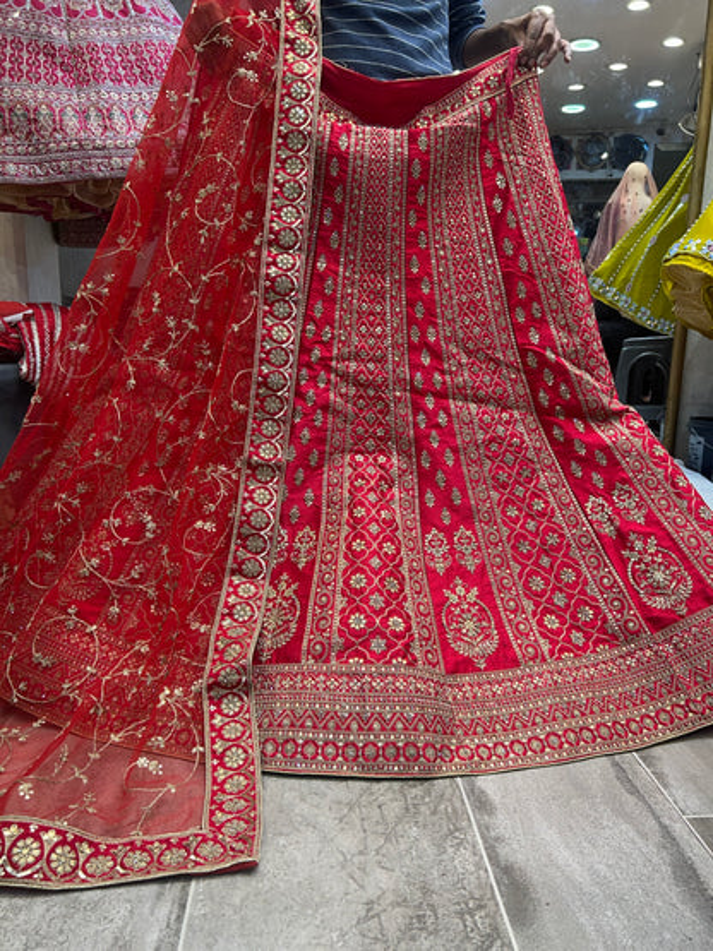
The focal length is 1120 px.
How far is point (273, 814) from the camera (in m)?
1.863
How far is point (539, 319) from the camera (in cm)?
237.9
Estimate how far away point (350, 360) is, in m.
2.320
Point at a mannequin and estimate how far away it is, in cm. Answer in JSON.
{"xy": [621, 211], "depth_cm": 366.4}
